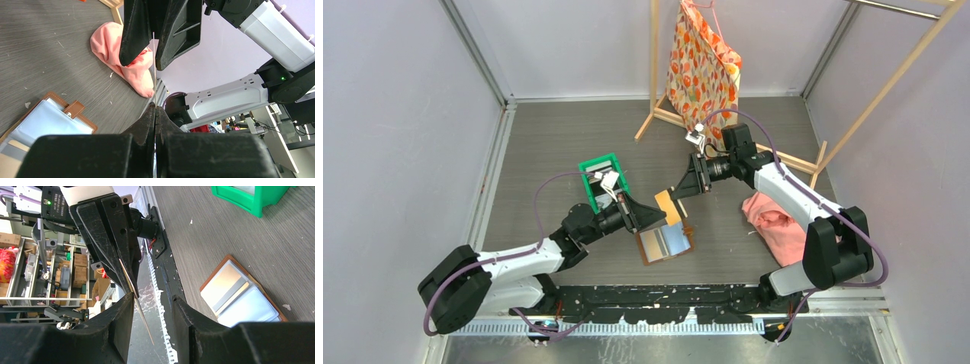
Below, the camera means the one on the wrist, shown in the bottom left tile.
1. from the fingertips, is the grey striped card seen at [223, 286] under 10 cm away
No
